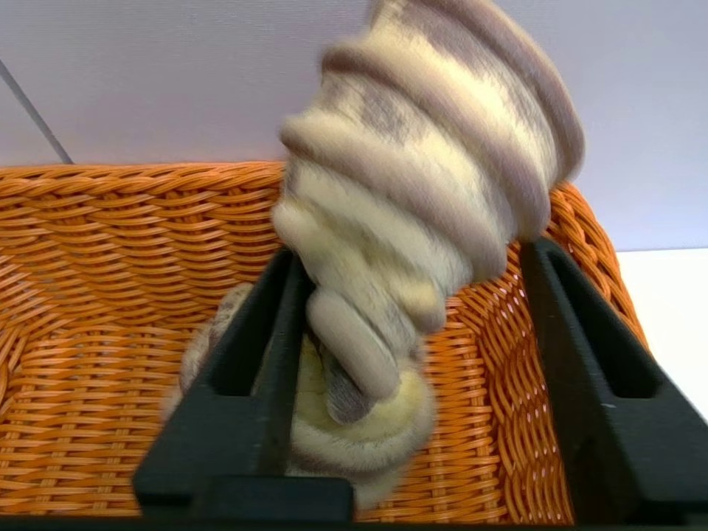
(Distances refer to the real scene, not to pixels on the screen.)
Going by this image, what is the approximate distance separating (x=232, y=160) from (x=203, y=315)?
8.3 cm

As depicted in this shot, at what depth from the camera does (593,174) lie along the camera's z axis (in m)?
0.23

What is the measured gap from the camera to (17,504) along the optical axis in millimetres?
199

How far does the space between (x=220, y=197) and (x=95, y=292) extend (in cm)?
8.7

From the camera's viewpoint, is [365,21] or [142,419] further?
[142,419]

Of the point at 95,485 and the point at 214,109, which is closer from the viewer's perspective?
the point at 214,109

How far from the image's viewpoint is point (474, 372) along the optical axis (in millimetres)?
236

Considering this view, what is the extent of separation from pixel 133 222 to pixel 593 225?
19.0 cm

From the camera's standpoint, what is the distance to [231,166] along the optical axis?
0.654ft

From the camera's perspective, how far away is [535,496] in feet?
0.60

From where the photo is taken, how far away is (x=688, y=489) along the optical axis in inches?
2.71

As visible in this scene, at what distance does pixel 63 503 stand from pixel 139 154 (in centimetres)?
14.7

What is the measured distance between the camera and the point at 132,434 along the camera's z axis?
8.60 inches

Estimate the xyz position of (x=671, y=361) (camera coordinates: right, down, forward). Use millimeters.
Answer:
(175, 53, 256)

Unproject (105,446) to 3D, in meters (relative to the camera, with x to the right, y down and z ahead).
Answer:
(-0.110, 0.080, 0.215)

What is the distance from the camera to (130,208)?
0.662 ft

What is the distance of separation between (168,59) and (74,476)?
174 mm

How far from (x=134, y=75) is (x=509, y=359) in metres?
0.19

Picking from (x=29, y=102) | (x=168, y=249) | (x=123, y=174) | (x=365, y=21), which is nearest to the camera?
(x=365, y=21)

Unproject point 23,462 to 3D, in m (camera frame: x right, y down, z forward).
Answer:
(-0.142, 0.085, 0.209)

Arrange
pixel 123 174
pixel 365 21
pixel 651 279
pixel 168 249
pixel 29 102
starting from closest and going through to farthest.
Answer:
pixel 365 21, pixel 29 102, pixel 123 174, pixel 168 249, pixel 651 279

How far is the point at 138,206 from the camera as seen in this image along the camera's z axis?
0.659ft

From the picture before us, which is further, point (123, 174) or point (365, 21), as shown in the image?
point (123, 174)
